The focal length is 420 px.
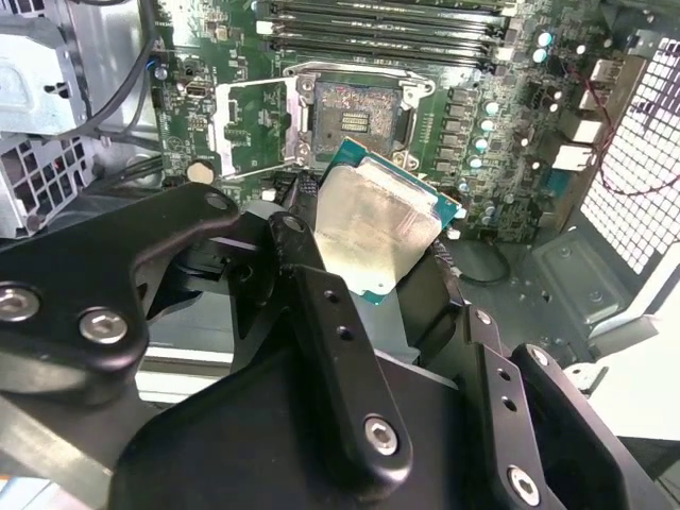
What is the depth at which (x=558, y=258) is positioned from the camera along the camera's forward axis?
0.932ft

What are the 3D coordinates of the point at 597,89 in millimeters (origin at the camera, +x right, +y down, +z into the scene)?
(167, -105, 268)

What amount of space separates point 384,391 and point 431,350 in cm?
5.5

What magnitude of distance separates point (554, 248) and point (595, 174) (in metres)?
0.055

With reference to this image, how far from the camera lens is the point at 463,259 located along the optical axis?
1.099 feet

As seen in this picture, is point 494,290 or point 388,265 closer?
point 388,265

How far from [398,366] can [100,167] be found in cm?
33.8

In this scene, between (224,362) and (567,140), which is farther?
(567,140)

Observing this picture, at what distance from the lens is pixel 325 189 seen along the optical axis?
135 millimetres

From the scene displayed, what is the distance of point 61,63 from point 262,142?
13.3 cm

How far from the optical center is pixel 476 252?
1.127 ft

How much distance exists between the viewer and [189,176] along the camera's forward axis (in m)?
0.323

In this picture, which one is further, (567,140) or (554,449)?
(567,140)

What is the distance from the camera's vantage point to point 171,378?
236mm

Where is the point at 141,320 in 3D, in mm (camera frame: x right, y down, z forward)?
(-30, 10, 65)

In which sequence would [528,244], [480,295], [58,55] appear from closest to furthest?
[58,55]
[480,295]
[528,244]

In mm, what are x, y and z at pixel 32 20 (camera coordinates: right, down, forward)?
(-158, -121, 216)

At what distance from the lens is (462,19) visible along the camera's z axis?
0.850ft

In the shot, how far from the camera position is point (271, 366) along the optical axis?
0.243 feet

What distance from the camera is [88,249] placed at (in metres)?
0.072

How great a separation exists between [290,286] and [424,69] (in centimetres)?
23.8

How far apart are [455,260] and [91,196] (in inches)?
11.63

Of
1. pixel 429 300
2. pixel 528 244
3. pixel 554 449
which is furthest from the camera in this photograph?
pixel 528 244
